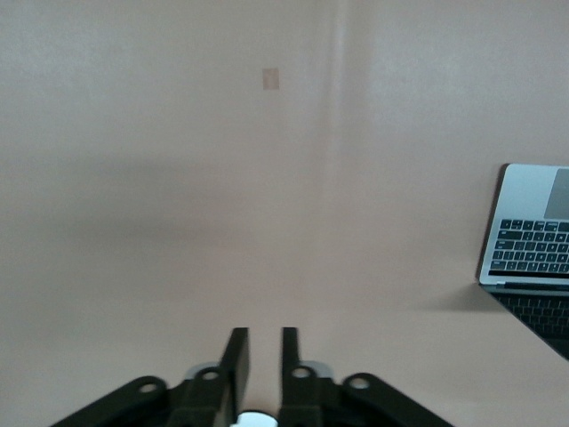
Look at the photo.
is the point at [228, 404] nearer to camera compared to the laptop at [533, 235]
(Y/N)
Y.
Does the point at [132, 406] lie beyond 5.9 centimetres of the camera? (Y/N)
Y.
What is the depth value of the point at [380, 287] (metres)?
0.600 metres.
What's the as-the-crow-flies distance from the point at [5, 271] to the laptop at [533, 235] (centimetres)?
88.9 centimetres.
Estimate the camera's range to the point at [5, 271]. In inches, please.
22.5 inches.
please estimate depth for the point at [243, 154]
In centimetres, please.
52.3 centimetres.
